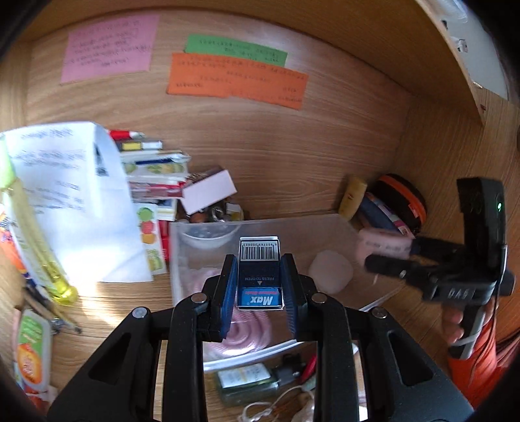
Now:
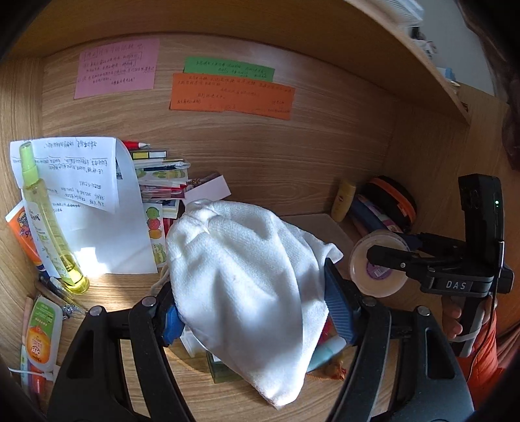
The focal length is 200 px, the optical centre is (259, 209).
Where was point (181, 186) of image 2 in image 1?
[179, 183]
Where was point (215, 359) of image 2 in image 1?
[225, 387]
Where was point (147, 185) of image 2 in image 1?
[138, 182]
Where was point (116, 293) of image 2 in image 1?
[108, 305]
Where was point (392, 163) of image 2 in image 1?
[402, 161]
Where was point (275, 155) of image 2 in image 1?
[284, 147]
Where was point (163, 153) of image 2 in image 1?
[158, 144]
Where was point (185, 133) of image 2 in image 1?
[184, 121]
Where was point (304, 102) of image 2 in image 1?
[317, 92]
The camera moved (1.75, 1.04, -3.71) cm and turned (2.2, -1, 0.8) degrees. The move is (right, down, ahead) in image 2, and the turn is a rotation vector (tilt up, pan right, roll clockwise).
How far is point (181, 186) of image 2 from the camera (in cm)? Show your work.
Same point in image 1: (179, 183)
Lens distortion: too large to triangulate
Depth by eye ≈ 22.9 cm
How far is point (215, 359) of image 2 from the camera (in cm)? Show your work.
Same point in image 1: (225, 387)
Lens distortion: too large to triangulate
Depth by eye ≈ 14.7 cm
